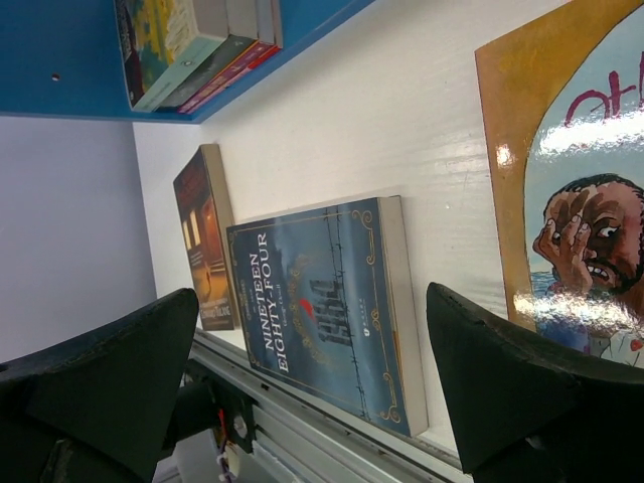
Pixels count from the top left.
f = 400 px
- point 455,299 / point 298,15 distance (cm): 23
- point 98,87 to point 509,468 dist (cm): 45
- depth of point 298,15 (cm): 27
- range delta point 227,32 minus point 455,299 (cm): 14
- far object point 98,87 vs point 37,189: point 37,189
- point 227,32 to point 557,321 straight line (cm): 26
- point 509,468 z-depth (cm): 8
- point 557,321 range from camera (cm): 17
